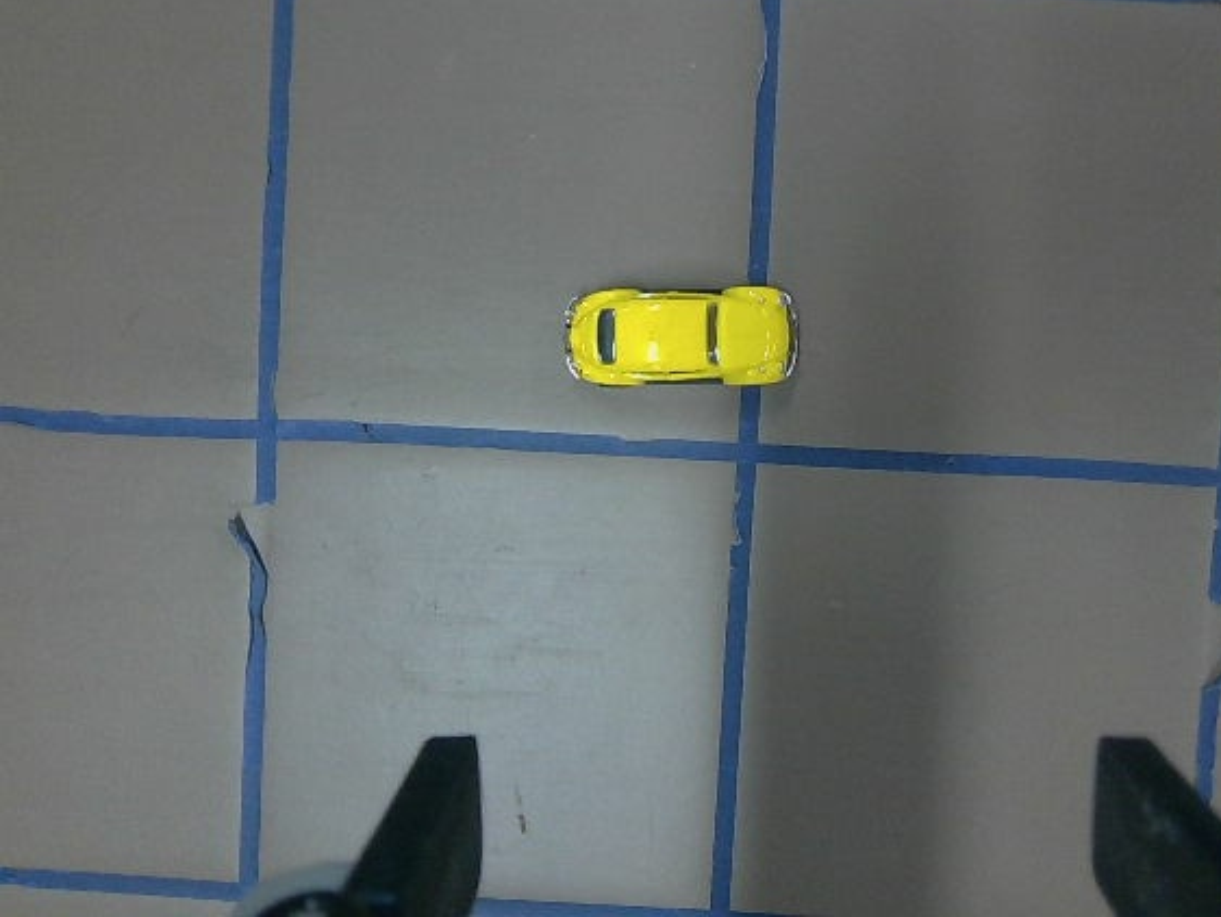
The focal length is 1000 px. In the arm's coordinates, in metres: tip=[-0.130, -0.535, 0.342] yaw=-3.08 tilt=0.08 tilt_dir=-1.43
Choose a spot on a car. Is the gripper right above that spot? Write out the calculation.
Car: pixel (631, 335)
Spot straight below the gripper: (731, 495)
Error right in the image ≈ -0.046 m
Error up in the image ≈ 0.080 m
Image right, in the arm's axes = (cos(yaw), sin(yaw)) = (cos(-3.08), sin(-3.08)) = (-0.998, -0.062)
Image up, in the arm's axes = (-sin(yaw), cos(yaw)) = (0.062, -0.998)
Move = error right × image right + error up × image up = -0.046 × (-0.998, -0.062) + 0.080 × (0.062, -0.998) = (0.051, -0.077) m
New position = tip + move = (-0.130, -0.535) + (0.051, -0.077) = (-0.079, -0.612) m
Length of the move = √(0.051² + (-0.077)²) = 0.092 m
Lined up (within 0.02 m)? 0.092 ≥ 0.02, so no
